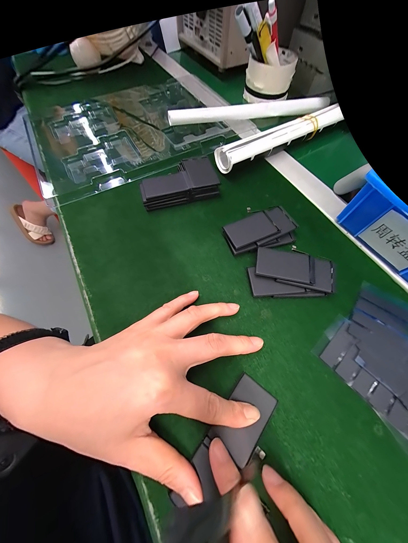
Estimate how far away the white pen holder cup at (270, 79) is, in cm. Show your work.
Opposite edges: (245, 71), (295, 71)
True size: about 9.3 cm
Apparent size = 295 - 245 = 50 px
Focal length: about 180 px
Depth = focal length * true size / apparent size = 180 * 9.3 / 50 = 33.5 cm
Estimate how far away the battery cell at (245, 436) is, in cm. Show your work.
Opposite edges: (269, 393), (231, 457)
True size: about 5.9 cm
Apparent size = sqrt((269 - 231)^2 + (457 - 393)^2) = 74 px
Depth = focal length * true size / apparent size = 180 * 5.9 / 74 = 14.4 cm
